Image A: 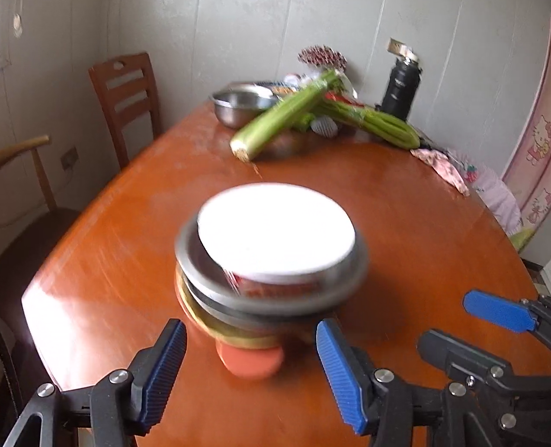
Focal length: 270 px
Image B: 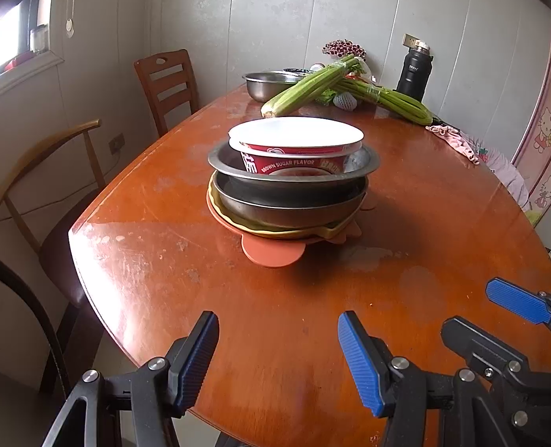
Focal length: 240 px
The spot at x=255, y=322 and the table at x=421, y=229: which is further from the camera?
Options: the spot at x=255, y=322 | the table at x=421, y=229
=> the table at x=421, y=229
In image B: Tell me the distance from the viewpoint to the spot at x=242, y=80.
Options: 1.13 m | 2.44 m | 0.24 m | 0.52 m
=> 1.13 m
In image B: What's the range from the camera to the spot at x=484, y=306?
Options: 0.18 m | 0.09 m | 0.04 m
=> 0.18 m
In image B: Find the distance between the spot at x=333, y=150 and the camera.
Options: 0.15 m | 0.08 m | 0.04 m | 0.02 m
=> 0.15 m
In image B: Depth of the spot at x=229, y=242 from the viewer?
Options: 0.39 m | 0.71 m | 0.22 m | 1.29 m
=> 0.22 m
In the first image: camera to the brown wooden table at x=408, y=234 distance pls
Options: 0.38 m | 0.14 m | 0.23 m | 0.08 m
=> 0.38 m
